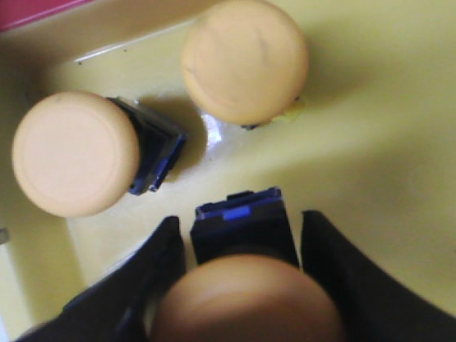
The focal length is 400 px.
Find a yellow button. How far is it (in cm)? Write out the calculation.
Pixel: (244, 57)
Edge pixels: (181, 61), (307, 61)
Apparent span = 307 - 181 = 126 px
Physical span ≈ 3.8 cm
Distance from the camera = focal length * physical span / apparent span = 400 * 3.8 / 126 = 12.1 cm
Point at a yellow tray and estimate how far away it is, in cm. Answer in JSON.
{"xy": [392, 148], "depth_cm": 18.9}
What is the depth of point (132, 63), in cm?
19.8
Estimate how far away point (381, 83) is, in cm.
18.9
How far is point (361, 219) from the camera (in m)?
0.191
